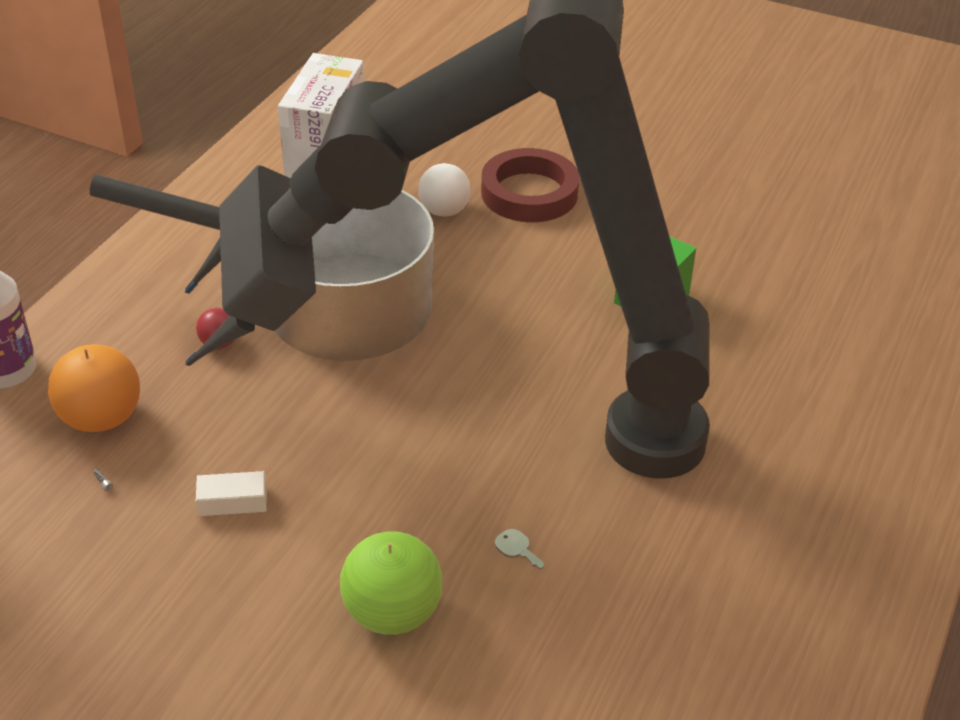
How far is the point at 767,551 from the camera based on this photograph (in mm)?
1183

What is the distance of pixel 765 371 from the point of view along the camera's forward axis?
1.35 metres

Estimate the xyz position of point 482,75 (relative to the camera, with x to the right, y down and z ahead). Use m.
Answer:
(0.002, -0.206, 1.012)

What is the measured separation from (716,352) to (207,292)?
51.5cm

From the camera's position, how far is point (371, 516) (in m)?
1.21

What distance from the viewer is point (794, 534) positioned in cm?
119.8

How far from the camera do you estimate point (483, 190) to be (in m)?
1.54

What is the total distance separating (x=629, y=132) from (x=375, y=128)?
0.19m

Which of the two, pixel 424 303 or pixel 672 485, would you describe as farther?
pixel 424 303

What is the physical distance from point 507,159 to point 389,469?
0.47 m

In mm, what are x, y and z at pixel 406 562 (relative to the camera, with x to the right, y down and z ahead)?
(-56, 156, 1075)

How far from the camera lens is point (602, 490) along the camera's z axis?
4.040 ft

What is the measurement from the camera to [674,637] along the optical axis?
1.12 m

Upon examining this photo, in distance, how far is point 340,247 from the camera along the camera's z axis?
146.0 centimetres

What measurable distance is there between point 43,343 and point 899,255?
2.901 feet

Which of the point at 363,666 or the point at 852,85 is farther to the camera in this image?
the point at 852,85

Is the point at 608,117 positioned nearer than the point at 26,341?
Yes
